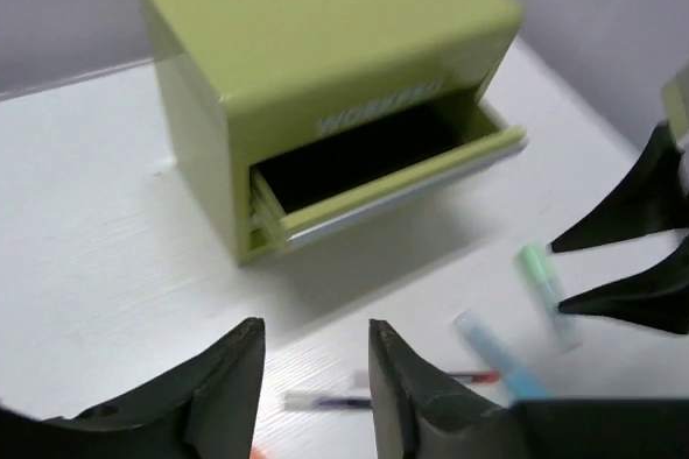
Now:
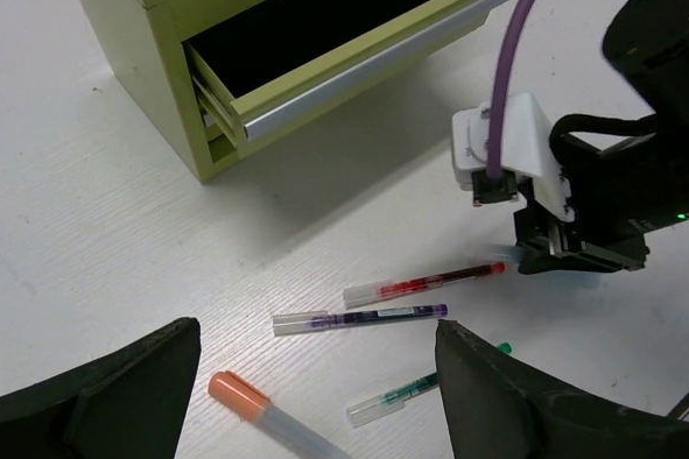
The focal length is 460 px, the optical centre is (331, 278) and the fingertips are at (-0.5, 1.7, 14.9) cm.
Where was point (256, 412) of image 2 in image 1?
out of view
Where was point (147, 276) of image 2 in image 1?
[178, 342]
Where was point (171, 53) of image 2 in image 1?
[239, 171]
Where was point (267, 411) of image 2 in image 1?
out of view
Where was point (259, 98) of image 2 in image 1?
[304, 217]
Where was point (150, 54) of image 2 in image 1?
[218, 162]
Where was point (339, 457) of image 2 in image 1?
out of view
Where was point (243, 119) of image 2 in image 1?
[289, 232]
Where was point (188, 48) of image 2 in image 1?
[254, 170]
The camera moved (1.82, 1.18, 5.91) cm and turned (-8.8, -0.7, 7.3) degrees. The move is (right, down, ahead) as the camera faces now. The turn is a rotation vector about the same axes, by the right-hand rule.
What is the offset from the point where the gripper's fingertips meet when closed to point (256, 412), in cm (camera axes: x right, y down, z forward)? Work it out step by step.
In image 1: out of view, so can't triangulate
Estimated depth ≈ 32.4 cm
Right of the camera = (x − centre x) × depth ÷ focal length = (256 − 331) × 32.4 ÷ 460 = -5.3 cm
Down from the camera = (y − centre y) × depth ÷ focal length = (412 − 278) × 32.4 ÷ 460 = 9.4 cm
Offset = (right, down, depth) − fingertips = (-5.3, 9.4, 32.4) − (-0.5, 1.7, 14.9) = (-4.8, 7.7, 17.5) cm
Would closing now pinch that exact spot? no
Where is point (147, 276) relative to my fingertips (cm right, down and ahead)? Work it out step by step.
In image 1: (178, 342)
Lens distortion: small
With the camera's turn undone = (178, 342) rotated by (8.8, 0.7, -7.3) degrees = (191, 289)
Disparity in x = 191 − 147 = 44 px
Pixels from centre = 191 − 331 = -140 px
Depth = (focal length × move right − pixels from centre × move ahead) ÷ disparity = (460 × 1.82 − (-140) × 5.91) ÷ 44 = (837.2 − (-827.4)) ÷ 44 = 1664.6 ÷ 44 = 37.8 cm
Right of the camera = (x − centre x) × depth ÷ focal length = (147 − 331) × 37.8 ÷ 460 = -15.1 cm
Down from the camera = (y − centre y) × depth ÷ focal length = (276 − 278) × 37.8 ÷ 460 = -0.2 cm
Offset = (right, down, depth) − fingertips = (-15.1, -0.2, 37.8) − (-0.5, 1.7, 14.9) = (-14.6, -1.9, 22.9) cm
Would closing now pinch that exact spot? no
